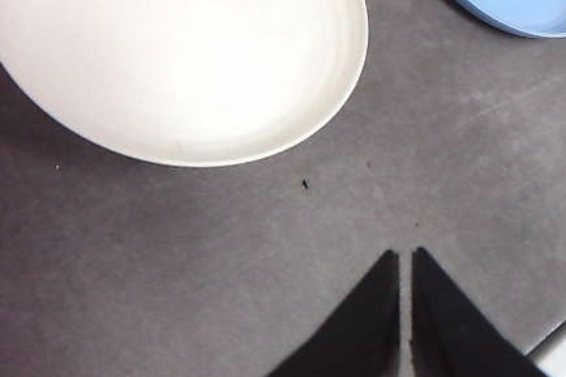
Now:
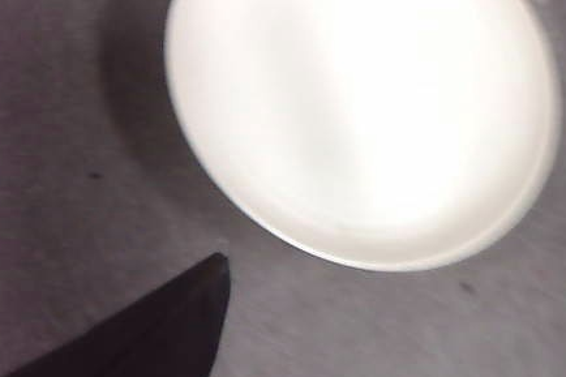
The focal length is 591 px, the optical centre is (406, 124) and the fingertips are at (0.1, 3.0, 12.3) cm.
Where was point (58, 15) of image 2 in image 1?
out of view
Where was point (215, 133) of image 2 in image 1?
[39, 71]
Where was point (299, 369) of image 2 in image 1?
[147, 268]
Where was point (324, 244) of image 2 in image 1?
[155, 153]
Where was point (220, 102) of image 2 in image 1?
[41, 45]
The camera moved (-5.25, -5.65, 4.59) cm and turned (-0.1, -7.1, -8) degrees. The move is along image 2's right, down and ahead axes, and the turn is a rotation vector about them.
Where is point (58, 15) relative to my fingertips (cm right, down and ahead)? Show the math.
Same point in image 1: out of view, so can't triangulate
Depth by eye ≈ 27.2 cm
Right of the camera = (x − centre x) × depth / focal length = (58 − 406) × 27.2 / 591 = -16.0 cm
Down from the camera = (y − centre y) × depth / focal length = (15 − 124) × 27.2 / 591 = -5.0 cm
Offset = (right, down, depth) − fingertips = (-16.0, -5.0, 27.2) − (0.1, 3.0, 12.3) = (-16.1, -8.0, 14.9) cm
If I closed now, would that point be between the fingertips? no
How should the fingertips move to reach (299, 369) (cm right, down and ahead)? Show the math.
Same point in image 1: (147, 268)
Lens distortion: small
Corrected for the turn = (147, 268) rotated by (0.1, 7.1, 8) degrees = (214, 230)
Shift in y = 230 − 369 = -139 px
Pixels from centre = 230 − 124 = 106 px
Depth = (focal length × move down − pixels from centre × move ahead) / shift = (591 × (-5.65) − 106 × 4.59) / (-139) = (-3339.15 − 486.54) / (-139) = -3825.69 / (-139) = 27.5 cm
Right of the camera = (x − centre x) × depth / focal length = (299 − 406) × 27.5 / 591 = -5.0 cm
Down from the camera = (y − centre y) × depth / focal length = (369 − 124) × 27.5 / 591 = 11.4 cm
Offset = (right, down, depth) − fingertips = (-5.0, 11.4, 27.5) − (0.1, 3.0, 12.3) = (-5.1, 8.4, 15.2) cm
If I closed now, would that point be between the fingertips? no
